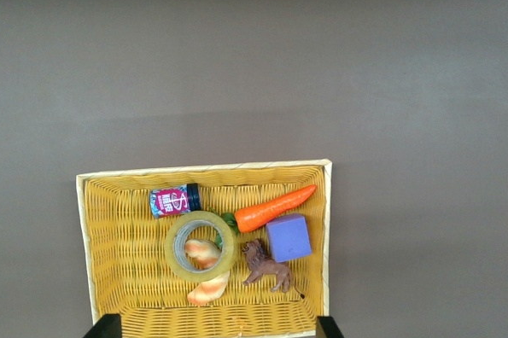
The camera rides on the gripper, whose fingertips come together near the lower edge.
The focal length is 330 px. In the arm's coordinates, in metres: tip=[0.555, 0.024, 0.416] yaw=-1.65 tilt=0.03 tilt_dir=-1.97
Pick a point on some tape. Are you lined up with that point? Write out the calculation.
Tape: pixel (195, 219)
Where the gripper would land: (229, 208)
Error right in the image ≈ -0.053 m
Error up in the image ≈ -0.010 m
Image right, in the arm's axes = (cos(yaw), sin(yaw)) = (cos(-1.65), sin(-1.65)) = (-0.079, -0.997)
Image up, in the arm's axes = (-sin(yaw), cos(yaw)) = (0.997, -0.079)
Move = error right × image right + error up × image up = -0.053 × (-0.079, -0.997) + (-0.010) × (0.997, -0.079) = (-0.006, 0.054) m
New position = tip + move = (0.555, 0.024) + (-0.006, 0.054) = (0.549, 0.078) m
Length of the move = √((-0.006)² + 0.054²) = 0.054 m
Lined up (within 0.02 m)? 0.054 ≥ 0.02, so no
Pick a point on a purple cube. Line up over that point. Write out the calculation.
Purple cube: pixel (286, 231)
Where the gripper would land: (229, 208)
Error right in the image ≈ 0.090 m
Error up in the image ≈ -0.031 m
Image right, in the arm's axes = (cos(yaw), sin(yaw)) = (cos(-1.65), sin(-1.65)) = (-0.079, -0.997)
Image up, in the arm's axes = (-sin(yaw), cos(yaw)) = (0.997, -0.079)
Move = error right × image right + error up × image up = 0.090 × (-0.079, -0.997) + (-0.031) × (0.997, -0.079) = (-0.038, -0.087) m
New position = tip + move = (0.555, 0.024) + (-0.038, -0.087) = (0.517, -0.063) m
Length of the move = √((-0.038)² + (-0.087)²) = 0.095 m
Lined up before moving (within 0.02 m)? 0.095 ≥ 0.02, so no
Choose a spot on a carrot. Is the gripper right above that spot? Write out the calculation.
Carrot: pixel (254, 217)
Where the gripper would land: (229, 208)
Error right in the image ≈ 0.040 m
Error up in the image ≈ -0.010 m
Image right, in the arm's axes = (cos(yaw), sin(yaw)) = (cos(-1.65), sin(-1.65)) = (-0.079, -0.997)
Image up, in the arm's axes = (-sin(yaw), cos(yaw)) = (0.997, -0.079)
Move = error right × image right + error up × image up = 0.040 × (-0.079, -0.997) + (-0.010) × (0.997, -0.079) = (-0.013, -0.039) m
New position = tip + move = (0.555, 0.024) + (-0.013, -0.039) = (0.542, -0.015) m
Length of the move = √((-0.013)² + (-0.039)²) = 0.041 m
Lined up (within 0.02 m)? 0.041 ≥ 0.02, so no
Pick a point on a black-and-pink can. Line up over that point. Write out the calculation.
Black-and-pink can: pixel (179, 200)
Where the gripper would land: (229, 208)
Error right in the image ≈ -0.077 m
Error up in the image ≈ 0.021 m
Image right, in the arm's axes = (cos(yaw), sin(yaw)) = (cos(-1.65), sin(-1.65)) = (-0.079, -0.997)
Image up, in the arm's axes = (-sin(yaw), cos(yaw)) = (0.997, -0.079)
Move = error right × image right + error up × image up = -0.077 × (-0.079, -0.997) + 0.021 × (0.997, -0.079) = (0.027, 0.075) m
New position = tip + move = (0.555, 0.024) + (0.027, 0.075) = (0.582, 0.099) m
Length of the move = √(0.027² + 0.075²) = 0.080 m
Lined up before moving (within 0.02 m)? 0.080 ≥ 0.02, so no
